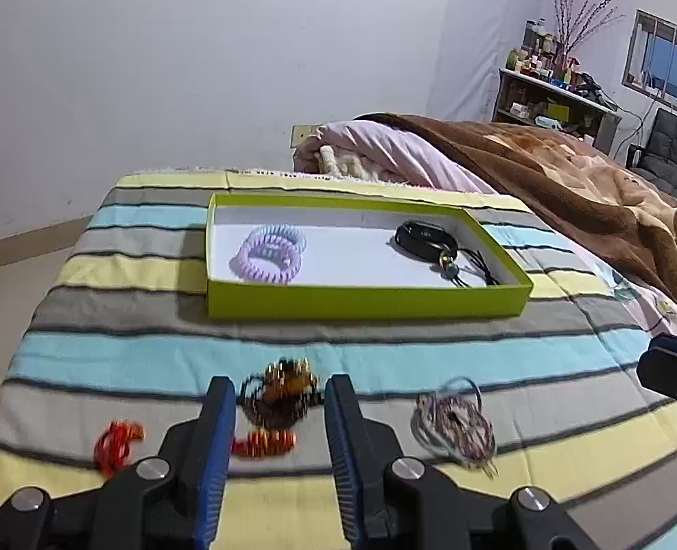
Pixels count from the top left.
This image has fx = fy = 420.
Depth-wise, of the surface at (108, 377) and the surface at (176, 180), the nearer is the surface at (108, 377).
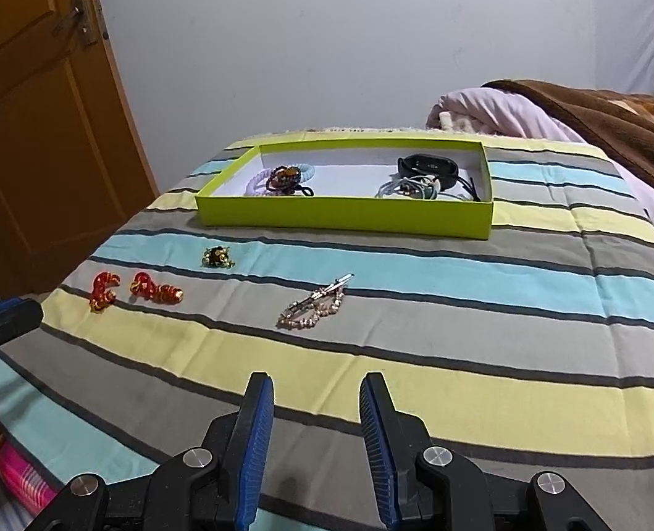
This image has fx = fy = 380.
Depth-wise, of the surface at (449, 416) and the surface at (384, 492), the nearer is the surface at (384, 492).
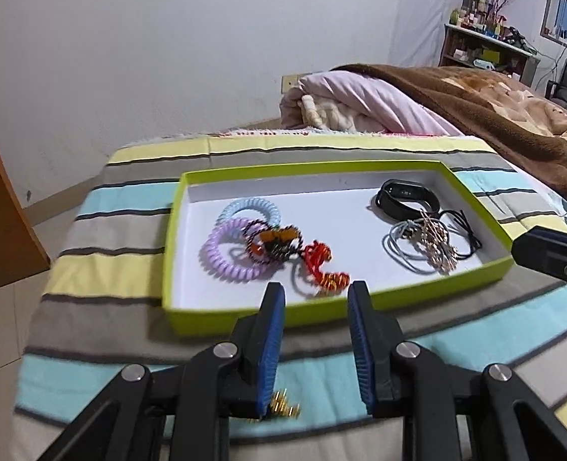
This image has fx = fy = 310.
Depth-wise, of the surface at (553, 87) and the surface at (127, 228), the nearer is the surface at (127, 228).
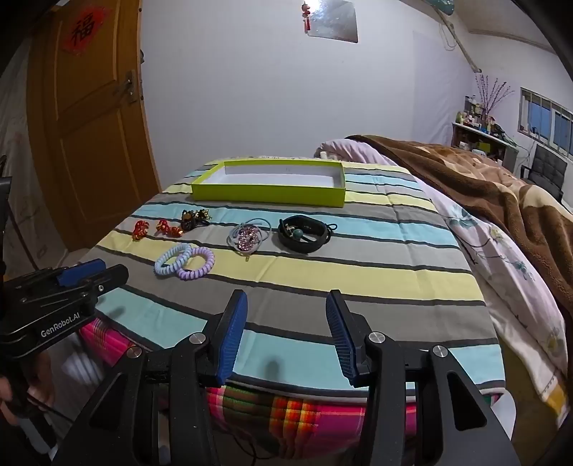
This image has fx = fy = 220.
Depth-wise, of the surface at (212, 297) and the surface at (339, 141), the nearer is the surface at (212, 297).
